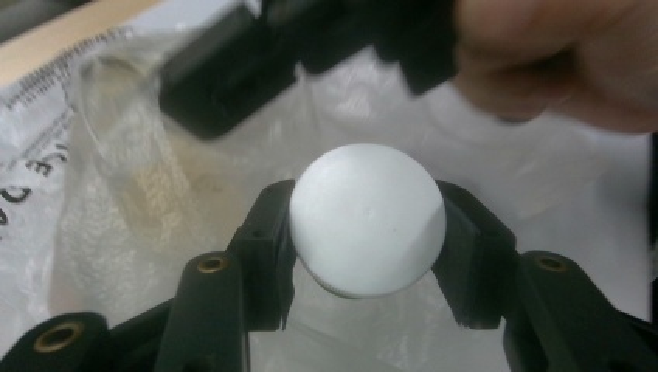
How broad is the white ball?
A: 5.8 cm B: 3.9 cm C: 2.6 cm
B
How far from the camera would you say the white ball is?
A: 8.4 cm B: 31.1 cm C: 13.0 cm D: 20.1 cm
A
